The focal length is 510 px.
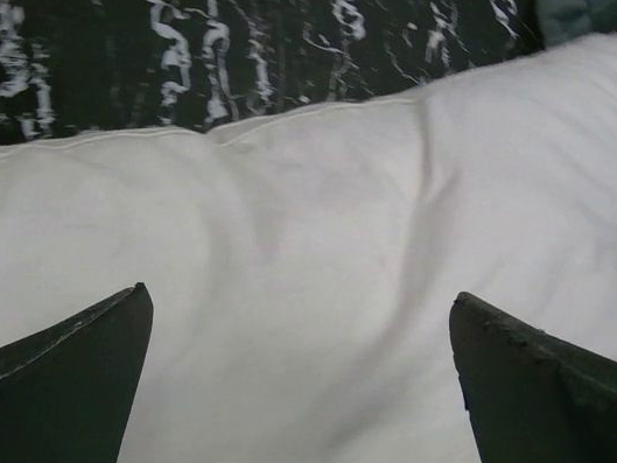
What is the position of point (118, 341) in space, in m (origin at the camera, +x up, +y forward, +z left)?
(-0.027, 0.125, 0.048)

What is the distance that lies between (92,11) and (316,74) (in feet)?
0.684

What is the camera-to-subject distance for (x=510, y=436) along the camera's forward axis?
0.106 m

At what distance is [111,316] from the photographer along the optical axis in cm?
12.2

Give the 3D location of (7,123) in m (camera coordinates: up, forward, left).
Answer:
(0.091, 0.420, 0.253)

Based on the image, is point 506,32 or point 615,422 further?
point 506,32

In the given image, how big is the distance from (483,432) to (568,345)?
1.34 inches

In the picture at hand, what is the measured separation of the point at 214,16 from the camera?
0.467 meters

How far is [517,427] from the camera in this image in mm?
103

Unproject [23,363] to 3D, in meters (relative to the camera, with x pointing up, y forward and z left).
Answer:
(-0.024, 0.089, 0.051)

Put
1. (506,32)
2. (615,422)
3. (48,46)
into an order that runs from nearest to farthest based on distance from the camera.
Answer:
(615,422), (48,46), (506,32)

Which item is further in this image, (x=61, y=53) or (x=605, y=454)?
(x=61, y=53)

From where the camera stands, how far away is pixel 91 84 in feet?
1.435

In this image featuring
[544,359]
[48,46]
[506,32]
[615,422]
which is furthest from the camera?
[506,32]

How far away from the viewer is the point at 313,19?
18.99 inches

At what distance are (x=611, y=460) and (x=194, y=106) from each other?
0.428 m

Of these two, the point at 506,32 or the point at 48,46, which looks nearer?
the point at 48,46

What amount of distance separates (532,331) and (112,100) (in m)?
0.417

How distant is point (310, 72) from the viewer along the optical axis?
1.545ft

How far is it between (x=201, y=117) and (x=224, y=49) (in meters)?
0.070

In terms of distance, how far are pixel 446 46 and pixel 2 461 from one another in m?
0.508

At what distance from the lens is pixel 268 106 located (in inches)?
18.05

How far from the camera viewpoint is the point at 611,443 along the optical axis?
71 millimetres
